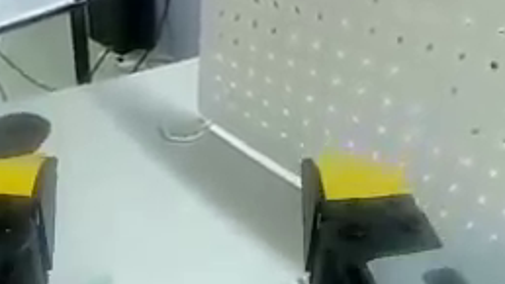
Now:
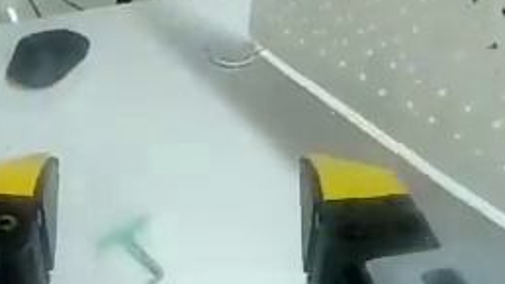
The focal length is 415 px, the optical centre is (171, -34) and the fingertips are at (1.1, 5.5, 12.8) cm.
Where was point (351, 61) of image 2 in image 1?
[291, 132]
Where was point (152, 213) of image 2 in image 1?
[116, 274]
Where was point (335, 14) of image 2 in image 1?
[275, 87]
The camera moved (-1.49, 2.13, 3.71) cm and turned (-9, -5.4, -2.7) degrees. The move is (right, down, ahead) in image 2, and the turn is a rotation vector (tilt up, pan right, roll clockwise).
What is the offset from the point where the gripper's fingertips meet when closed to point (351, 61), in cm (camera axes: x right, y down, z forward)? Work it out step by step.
Same point in image 1: (291, 132)
Lens distortion: too large to triangulate
Depth by eye ~ 34.0 cm
Right of the camera ~ 16.0 cm
Down from the camera ~ 8.5 cm
Offset = (right, down, depth) - fingertips = (16.0, 8.5, 34.0) - (1.1, 5.5, 12.8) = (14.9, 3.0, 21.2) cm
Between the fingers? no
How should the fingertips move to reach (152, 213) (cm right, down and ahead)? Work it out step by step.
Same point in image 1: (116, 274)
Lens distortion: too large to triangulate
Depth by eye ~ 25.1 cm
Right of the camera ~ -1.3 cm
Down from the camera ~ 17.1 cm
Offset = (right, down, depth) - fingertips = (-1.3, 17.1, 25.1) - (1.1, 5.5, 12.8) = (-2.4, 11.6, 12.3) cm
Between the fingers? no
